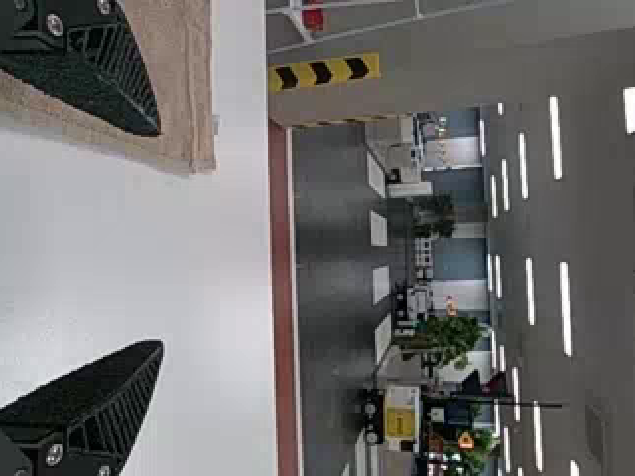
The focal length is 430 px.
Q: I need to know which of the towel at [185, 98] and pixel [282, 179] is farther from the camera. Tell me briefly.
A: Probably pixel [282, 179].
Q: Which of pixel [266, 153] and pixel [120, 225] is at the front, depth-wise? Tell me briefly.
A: Pretty sure it's pixel [120, 225].
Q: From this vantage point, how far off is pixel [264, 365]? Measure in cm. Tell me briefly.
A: It's roughly 61.4 centimeters from the lens.
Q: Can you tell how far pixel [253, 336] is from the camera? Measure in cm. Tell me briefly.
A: The depth is 58.1 centimeters.
